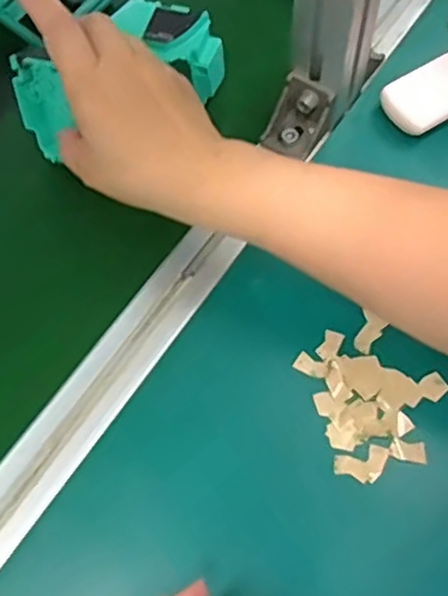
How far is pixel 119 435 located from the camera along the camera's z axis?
0.41m

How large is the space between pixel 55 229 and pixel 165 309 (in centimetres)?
10.2

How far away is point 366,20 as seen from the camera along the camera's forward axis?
15.95 inches

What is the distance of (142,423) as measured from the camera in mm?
415

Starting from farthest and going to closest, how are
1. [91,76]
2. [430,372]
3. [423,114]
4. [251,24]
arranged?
[251,24] > [423,114] > [430,372] > [91,76]

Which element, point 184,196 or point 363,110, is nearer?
point 184,196

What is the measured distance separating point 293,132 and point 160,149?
0.461ft

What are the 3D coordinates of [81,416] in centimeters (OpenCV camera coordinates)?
(-8.4, 6.9, 40.8)

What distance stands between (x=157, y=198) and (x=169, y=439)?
14.9 centimetres

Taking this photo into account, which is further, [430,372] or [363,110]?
[363,110]

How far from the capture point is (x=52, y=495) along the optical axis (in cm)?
39.4

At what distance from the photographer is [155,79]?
14.47 inches

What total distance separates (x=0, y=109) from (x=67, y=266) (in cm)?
13.9

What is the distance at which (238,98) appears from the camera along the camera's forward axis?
1.774ft

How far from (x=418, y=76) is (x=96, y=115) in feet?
0.79

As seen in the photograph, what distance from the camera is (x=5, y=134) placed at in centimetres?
48.8

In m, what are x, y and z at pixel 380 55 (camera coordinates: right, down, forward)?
(0.119, -0.185, 0.493)

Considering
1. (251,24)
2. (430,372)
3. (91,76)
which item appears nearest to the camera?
(91,76)

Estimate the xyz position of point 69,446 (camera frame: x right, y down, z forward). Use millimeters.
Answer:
(-90, 85, 402)

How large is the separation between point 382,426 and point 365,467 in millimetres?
25

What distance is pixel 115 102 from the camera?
13.99 inches

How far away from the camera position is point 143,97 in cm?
35.7

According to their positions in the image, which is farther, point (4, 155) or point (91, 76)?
point (4, 155)
